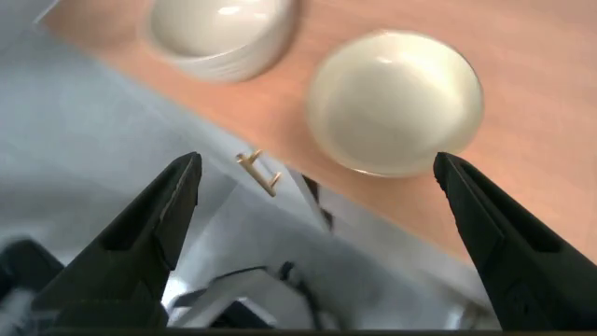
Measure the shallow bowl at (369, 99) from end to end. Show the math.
True size ≈ 14.5 cm
Opposite edges: (309, 89), (480, 119)
Size in pixels = √((480 − 309)² + (119 − 89)²) = 174 px
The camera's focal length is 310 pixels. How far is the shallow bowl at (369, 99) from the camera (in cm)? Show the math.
Distance from the camera = focal length × true size / size in pixels = 310 × 14.5 / 174 = 25.8 cm
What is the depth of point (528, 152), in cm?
24.5
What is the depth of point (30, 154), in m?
0.52
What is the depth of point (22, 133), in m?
0.50
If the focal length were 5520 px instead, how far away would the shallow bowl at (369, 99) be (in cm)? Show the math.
Distance from the camera = focal length × true size / size in pixels = 5520 × 14.5 / 174 = 460.0 cm
